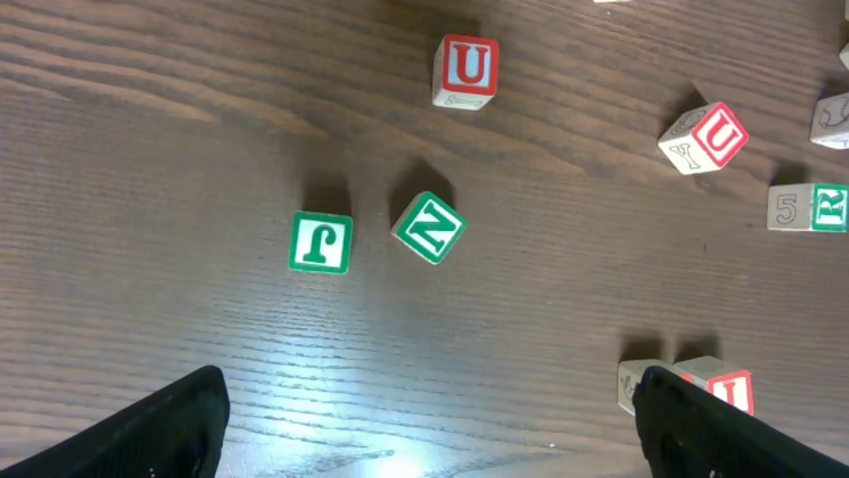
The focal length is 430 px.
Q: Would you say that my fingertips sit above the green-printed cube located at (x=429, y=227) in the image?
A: No.
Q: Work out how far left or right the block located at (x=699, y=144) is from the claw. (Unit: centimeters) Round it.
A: It comes to 16 cm to the right.
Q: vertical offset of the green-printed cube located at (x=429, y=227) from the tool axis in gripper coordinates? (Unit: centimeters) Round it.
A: It's 2 cm down.
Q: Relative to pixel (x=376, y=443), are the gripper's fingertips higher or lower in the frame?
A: The gripper's fingertips are higher in the frame.
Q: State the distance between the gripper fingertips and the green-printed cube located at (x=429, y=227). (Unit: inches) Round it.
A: Distance is 6 in.
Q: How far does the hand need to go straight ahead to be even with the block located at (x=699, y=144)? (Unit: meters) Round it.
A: 0.18 m more.
